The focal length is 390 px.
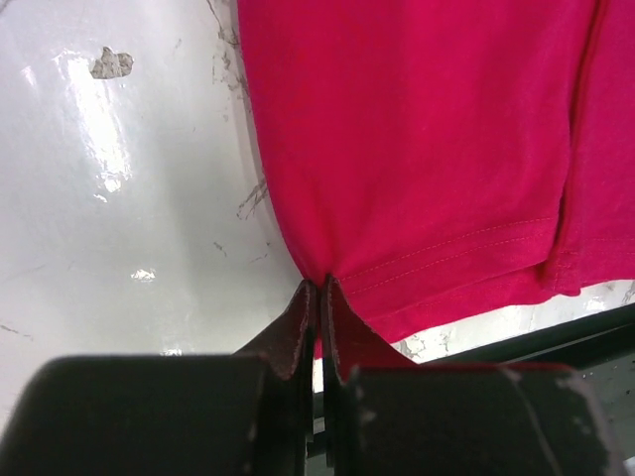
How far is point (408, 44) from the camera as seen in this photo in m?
0.122

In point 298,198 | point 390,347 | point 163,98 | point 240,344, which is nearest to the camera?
point 390,347

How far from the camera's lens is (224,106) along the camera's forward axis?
0.117m

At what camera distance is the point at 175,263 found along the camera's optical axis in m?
0.132

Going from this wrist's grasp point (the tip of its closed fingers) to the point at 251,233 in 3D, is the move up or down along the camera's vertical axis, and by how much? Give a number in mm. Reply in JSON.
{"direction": "up", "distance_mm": 21}

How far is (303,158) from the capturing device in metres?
0.127

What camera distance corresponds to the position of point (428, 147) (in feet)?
0.456

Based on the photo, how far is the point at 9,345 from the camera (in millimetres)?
126

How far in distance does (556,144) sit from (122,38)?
0.156m

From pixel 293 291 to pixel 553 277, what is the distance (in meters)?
0.121

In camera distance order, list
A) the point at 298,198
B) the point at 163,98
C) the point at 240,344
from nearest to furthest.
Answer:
the point at 163,98 → the point at 298,198 → the point at 240,344

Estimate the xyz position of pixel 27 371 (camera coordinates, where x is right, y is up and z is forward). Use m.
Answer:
(-0.101, -0.045, 0.131)

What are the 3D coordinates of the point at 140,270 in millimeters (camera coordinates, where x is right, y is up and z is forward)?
(-61, -10, 129)

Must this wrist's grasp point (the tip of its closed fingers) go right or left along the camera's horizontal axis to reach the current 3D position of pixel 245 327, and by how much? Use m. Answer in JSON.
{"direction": "left", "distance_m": 0.028}

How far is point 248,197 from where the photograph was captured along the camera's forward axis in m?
0.130

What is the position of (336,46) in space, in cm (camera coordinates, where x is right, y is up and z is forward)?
(0.4, 5.9, 11.7)

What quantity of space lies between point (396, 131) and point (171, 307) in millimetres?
100

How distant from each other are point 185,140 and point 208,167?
0.011m

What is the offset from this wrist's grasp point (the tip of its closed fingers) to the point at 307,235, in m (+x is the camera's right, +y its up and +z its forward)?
(-0.004, 0.020, -0.012)

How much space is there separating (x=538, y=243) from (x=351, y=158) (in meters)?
0.095

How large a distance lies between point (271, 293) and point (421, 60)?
3.80 inches

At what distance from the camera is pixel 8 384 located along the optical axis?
0.131m

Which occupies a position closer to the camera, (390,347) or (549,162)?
(390,347)

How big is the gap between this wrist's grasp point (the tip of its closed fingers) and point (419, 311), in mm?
48

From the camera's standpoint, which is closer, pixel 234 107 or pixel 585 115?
pixel 234 107

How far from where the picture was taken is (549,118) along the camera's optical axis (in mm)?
150

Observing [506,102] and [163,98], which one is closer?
[163,98]
